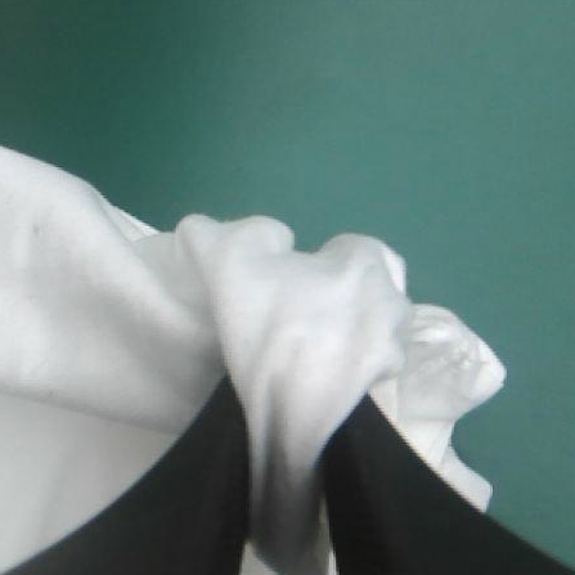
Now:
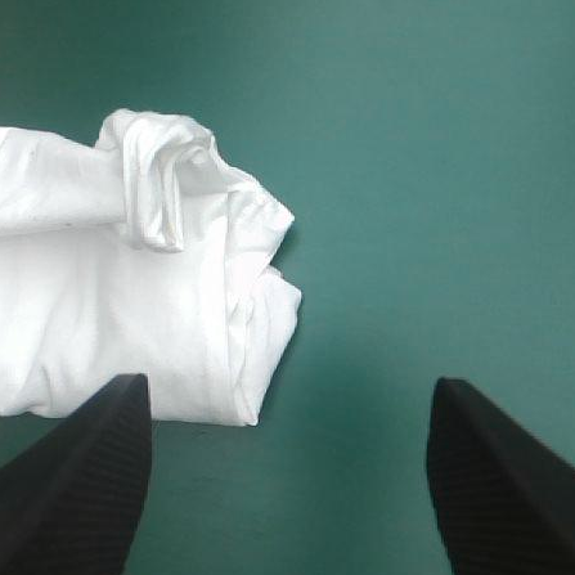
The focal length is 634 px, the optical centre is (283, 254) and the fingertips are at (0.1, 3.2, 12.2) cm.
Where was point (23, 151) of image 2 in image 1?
[21, 216]
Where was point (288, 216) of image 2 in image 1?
[495, 373]
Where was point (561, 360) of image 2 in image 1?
out of view
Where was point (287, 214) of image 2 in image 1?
[494, 367]
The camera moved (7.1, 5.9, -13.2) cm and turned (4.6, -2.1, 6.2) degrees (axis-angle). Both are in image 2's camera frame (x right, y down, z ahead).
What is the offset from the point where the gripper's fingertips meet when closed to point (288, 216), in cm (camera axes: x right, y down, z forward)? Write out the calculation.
Match in image 1: (495, 373)
Lens distortion: small
Corrected for the turn = (495, 373) rotated by (-4.6, 2.1, -6.2) degrees = (540, 403)
Parallax in x = 540 - 288 = 252 px
Pixels from centre = 540 - 283 = 257 px
Depth = (focal length * move right - pixels from centre * move ahead) / parallax = (634 * 7.1 - 257 * (-13.2)) / 252 = (4501.4 - (-3392.4)) / 252 = 7893.8 / 252 = 31.3 cm
Right of the camera = (x - centre x) * depth / focal length = (288 - 283) * 31.3 / 634 = 0.2 cm
Down from the camera = (y - centre y) * depth / focal length = (216 - 254) * 31.3 / 634 = -1.9 cm
From the fingertips = (right, down, depth) - fingertips = (0.2, -1.9, 31.3) - (0.1, 3.2, 12.2) = (0.1, -5.1, 19.1) cm
Would closing now pinch that exact spot? no
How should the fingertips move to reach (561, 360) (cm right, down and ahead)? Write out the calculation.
Match in image 1: out of view, so can't triangulate
Depth ≈ 30.1 cm
Right of the camera = (x - centre x) * depth / focal length = (561 - 283) * 30.1 / 634 = 13.2 cm
Down from the camera = (y - centre y) * depth / focal length = (360 - 254) * 30.1 / 634 = 5.0 cm
From the fingertips = (right, down, depth) - fingertips = (13.2, 5.0, 30.1) - (0.1, 3.2, 12.2) = (13.1, 1.8, 17.9) cm
Would closing now pinch that exact spot? no
